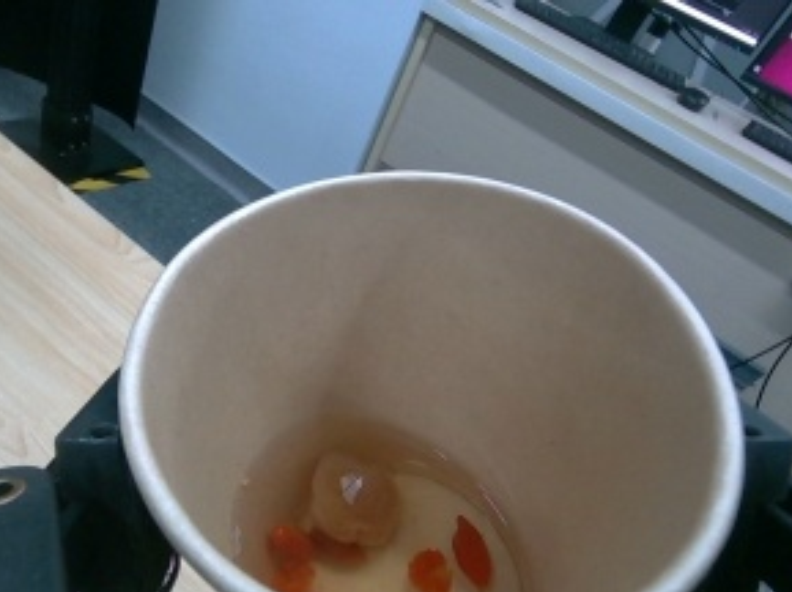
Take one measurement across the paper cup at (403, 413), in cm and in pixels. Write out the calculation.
Actual span ≈ 7.0 cm
Endpoints: (121, 413), (738, 413)
Span in the image = 738 - 121 = 617 px
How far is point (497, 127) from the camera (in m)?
1.34
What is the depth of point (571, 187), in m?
1.30
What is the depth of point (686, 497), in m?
0.07
